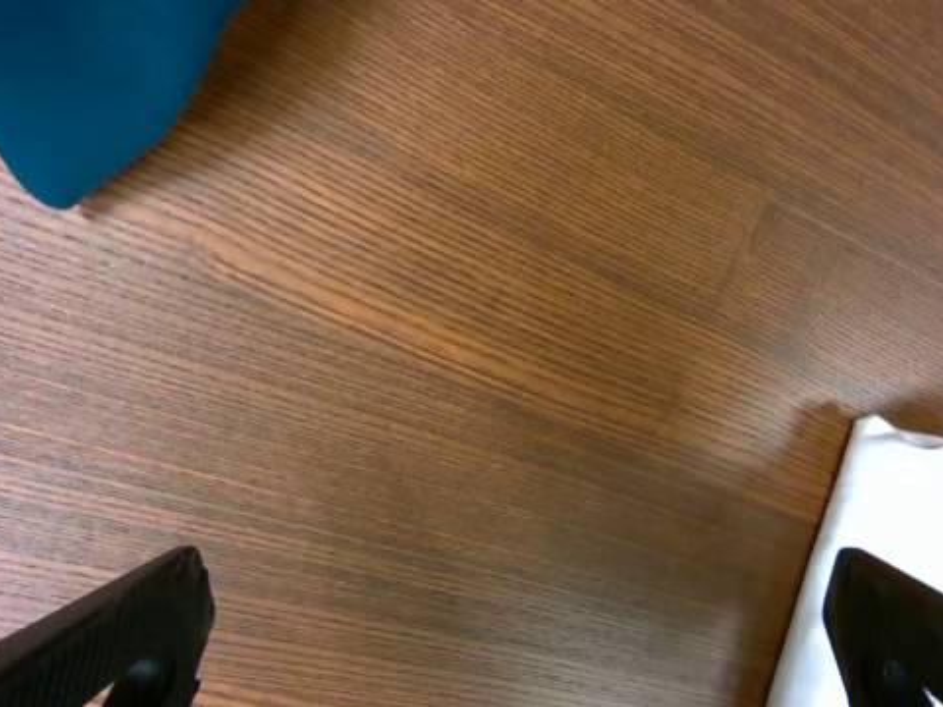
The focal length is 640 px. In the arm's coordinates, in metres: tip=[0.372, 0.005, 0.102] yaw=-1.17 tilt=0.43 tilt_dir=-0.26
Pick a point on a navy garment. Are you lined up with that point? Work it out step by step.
Navy garment: pixel (71, 75)
Spot straight below the gripper: (423, 415)
Offset right in the image: about -0.080 m
Offset up in the image: about 0.087 m
Image right, in the arm's axes = (cos(yaw), sin(yaw)) = (cos(-1.17), sin(-1.17)) = (0.390, -0.921)
Image up, in the arm's axes = (-sin(yaw), cos(yaw)) = (0.921, 0.390)
Move = offset right * image right + offset up * image up = -0.080 * (0.390, -0.921) + 0.087 * (0.921, 0.390) = (0.049, 0.108) m
Goal = tip + move = (0.372, 0.005) + (0.049, 0.108) = (0.421, 0.113) m
Length of the move = sqrt(0.049^2 + 0.108^2) = 0.119 m
Lined up (within 0.02 m)? 0.119 >= 0.02, so no
